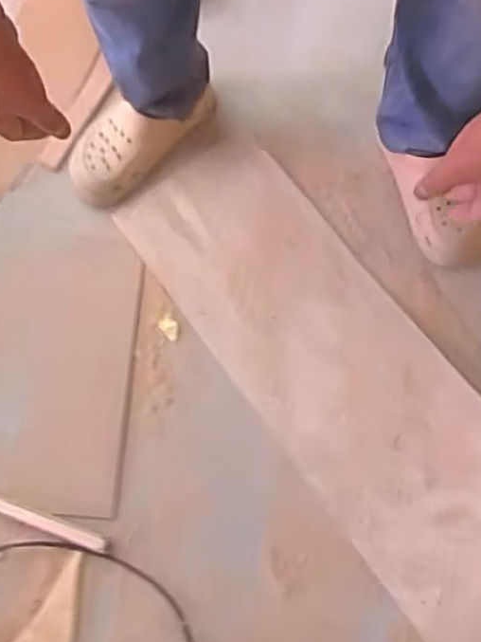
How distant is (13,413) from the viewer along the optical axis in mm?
926

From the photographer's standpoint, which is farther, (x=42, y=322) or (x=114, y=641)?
(x=42, y=322)

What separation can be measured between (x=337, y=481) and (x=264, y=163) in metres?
0.454

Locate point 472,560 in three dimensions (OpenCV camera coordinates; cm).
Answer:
(28.4, 29.3, 84.4)

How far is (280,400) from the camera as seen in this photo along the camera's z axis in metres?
0.908

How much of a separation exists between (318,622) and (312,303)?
406 mm

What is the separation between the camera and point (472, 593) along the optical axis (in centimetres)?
83.7

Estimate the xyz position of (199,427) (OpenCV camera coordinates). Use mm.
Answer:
(-55, 140, 894)

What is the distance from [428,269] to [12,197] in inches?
24.23

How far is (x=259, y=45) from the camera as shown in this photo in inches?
41.46

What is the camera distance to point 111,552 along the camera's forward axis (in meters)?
0.852

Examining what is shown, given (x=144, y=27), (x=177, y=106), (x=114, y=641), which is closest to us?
(x=144, y=27)

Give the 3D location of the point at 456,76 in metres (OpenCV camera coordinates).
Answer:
(0.234, -0.265, 0.719)

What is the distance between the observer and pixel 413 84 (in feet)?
2.565

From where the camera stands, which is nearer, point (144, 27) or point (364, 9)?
point (144, 27)

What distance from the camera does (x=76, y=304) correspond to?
963mm

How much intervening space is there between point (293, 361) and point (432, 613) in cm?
34.9

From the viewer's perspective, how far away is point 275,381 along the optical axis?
914 mm

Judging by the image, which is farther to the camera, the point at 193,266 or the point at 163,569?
the point at 193,266

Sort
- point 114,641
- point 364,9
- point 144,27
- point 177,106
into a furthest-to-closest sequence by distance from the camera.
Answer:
1. point 364,9
2. point 177,106
3. point 114,641
4. point 144,27

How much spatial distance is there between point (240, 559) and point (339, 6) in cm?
84.8

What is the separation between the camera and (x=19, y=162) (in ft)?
3.371

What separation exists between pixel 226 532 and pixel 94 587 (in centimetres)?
17.7
